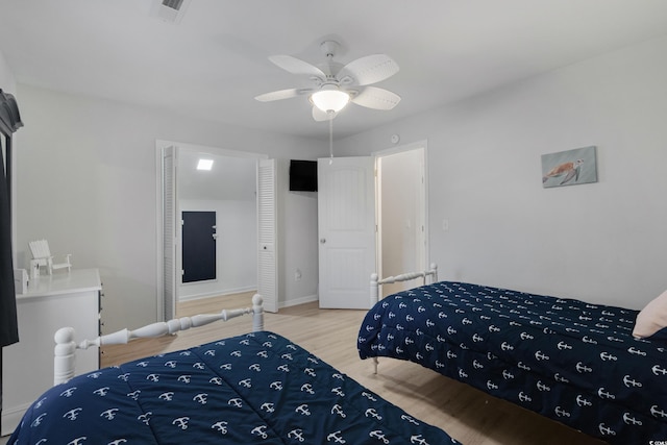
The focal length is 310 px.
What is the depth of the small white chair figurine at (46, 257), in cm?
262.7
